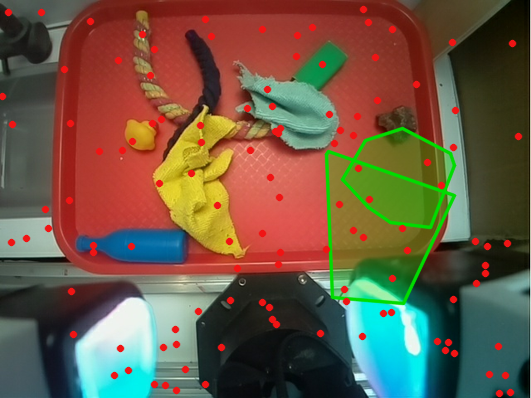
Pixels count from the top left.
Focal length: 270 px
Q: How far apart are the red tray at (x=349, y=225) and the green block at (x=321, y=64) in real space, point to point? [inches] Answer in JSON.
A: {"value_in": 6.7}
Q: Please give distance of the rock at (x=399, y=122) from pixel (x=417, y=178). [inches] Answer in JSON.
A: {"value_in": 2.5}
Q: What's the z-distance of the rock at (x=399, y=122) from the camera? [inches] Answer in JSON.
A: {"value_in": 11.0}
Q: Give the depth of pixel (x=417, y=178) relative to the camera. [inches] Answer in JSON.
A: {"value_in": 11.4}
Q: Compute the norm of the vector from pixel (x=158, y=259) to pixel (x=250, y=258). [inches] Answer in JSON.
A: {"value_in": 3.5}
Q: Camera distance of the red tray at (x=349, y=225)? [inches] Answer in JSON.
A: {"value_in": 11.2}
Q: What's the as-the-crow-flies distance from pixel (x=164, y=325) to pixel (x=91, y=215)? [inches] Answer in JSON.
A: {"value_in": 5.4}
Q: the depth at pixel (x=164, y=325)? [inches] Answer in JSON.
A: {"value_in": 11.0}
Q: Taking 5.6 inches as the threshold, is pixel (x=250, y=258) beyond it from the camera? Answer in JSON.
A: {"value": true}
